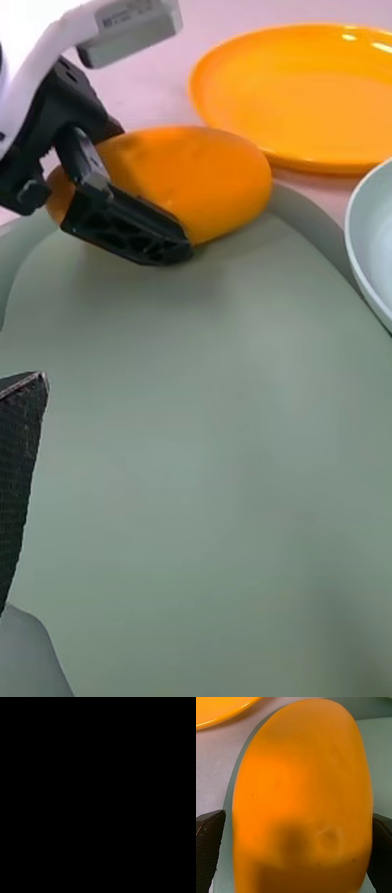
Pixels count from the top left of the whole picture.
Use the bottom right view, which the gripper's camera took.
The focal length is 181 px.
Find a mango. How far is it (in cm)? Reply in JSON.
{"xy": [303, 808], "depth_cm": 6.8}
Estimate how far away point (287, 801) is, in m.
0.069
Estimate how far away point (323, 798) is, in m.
0.067
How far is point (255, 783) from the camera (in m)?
0.074
